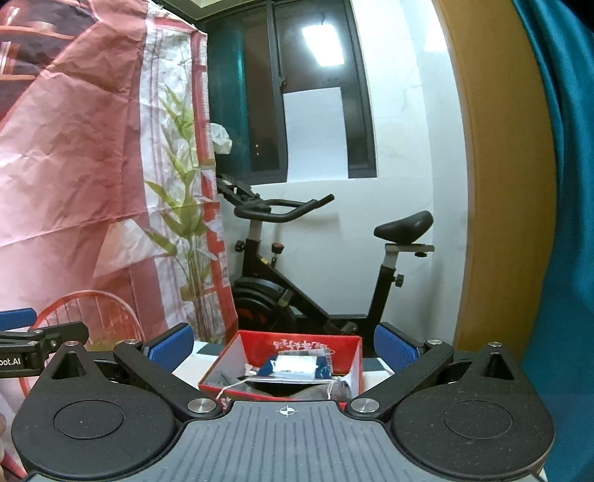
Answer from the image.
Report the depth value at point x=104, y=238. (Unit: metres) Digits only.

0.57

how far away is point x=267, y=105 from the camera in this shot
(Unit: metres) Digits only.

1.47

Now determine: point x=144, y=121 or point x=436, y=231, which is farther from the camera?

point x=436, y=231

hey which is further back, point x=327, y=166 or point x=278, y=305

point x=327, y=166

